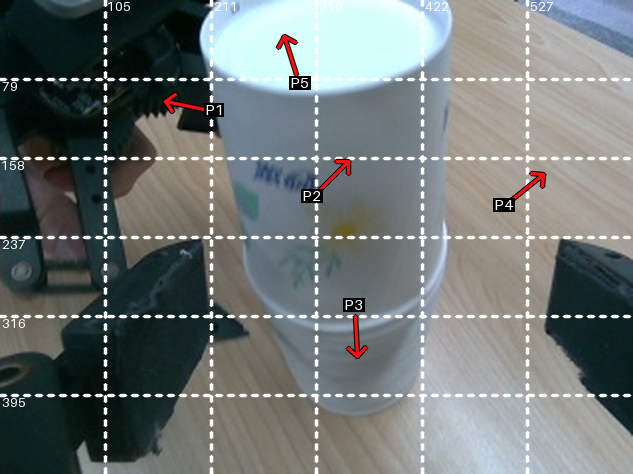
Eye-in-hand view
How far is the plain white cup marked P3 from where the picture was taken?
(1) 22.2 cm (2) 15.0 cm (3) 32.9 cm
2

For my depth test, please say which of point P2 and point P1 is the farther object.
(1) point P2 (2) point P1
2

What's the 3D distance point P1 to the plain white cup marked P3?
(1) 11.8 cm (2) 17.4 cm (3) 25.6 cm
1

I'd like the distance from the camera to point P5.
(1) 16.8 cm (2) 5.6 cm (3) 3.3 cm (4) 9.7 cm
4

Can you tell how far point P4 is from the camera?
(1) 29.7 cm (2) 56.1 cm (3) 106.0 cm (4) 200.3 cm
1

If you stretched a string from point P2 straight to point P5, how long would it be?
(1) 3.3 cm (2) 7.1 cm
1

